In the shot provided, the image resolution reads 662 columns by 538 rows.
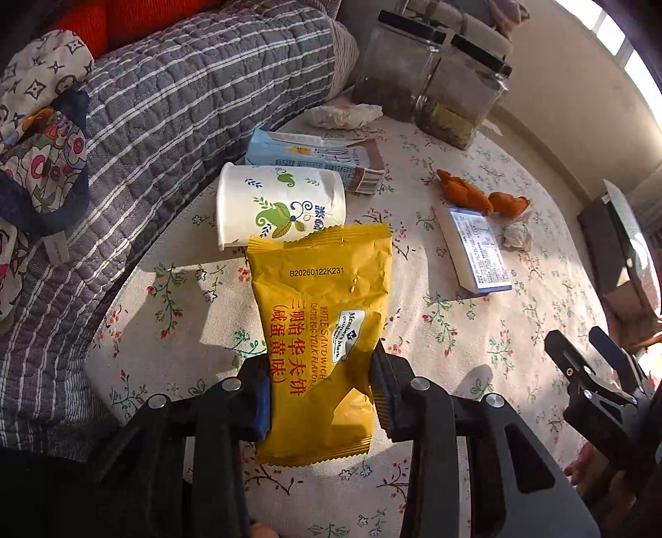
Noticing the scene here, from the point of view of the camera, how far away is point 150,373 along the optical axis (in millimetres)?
140

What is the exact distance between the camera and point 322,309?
9.7 cm

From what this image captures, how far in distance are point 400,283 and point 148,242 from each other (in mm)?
218

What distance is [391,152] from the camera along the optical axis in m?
0.278

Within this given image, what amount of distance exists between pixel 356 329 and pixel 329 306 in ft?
0.046

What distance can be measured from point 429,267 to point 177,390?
0.750 ft

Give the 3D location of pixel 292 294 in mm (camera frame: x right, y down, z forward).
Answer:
(-13, 8, 97)

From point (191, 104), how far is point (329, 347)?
0.640ft

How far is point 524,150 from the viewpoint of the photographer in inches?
41.15

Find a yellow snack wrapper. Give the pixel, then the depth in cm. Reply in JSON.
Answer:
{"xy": [323, 314], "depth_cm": 9.7}

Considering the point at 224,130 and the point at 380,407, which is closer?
the point at 380,407

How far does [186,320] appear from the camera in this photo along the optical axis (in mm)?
162

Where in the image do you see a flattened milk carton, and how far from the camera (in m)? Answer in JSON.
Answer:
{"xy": [314, 155], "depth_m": 0.206}

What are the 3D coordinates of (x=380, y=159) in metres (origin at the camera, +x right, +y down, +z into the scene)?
(0.050, -0.107, 0.218)

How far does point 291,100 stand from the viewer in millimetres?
243

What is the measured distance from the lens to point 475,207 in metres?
0.260

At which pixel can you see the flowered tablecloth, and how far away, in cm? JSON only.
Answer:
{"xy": [475, 331], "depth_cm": 20.2}

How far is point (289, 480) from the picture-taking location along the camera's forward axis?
0.130 m

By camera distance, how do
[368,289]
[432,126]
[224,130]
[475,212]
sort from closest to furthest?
[368,289], [224,130], [475,212], [432,126]

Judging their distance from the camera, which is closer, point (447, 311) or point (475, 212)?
point (447, 311)

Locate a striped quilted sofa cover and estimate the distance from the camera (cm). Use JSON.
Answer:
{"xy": [165, 103], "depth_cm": 12.4}

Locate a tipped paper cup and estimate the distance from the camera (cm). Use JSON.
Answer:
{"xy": [281, 206], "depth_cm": 15.6}
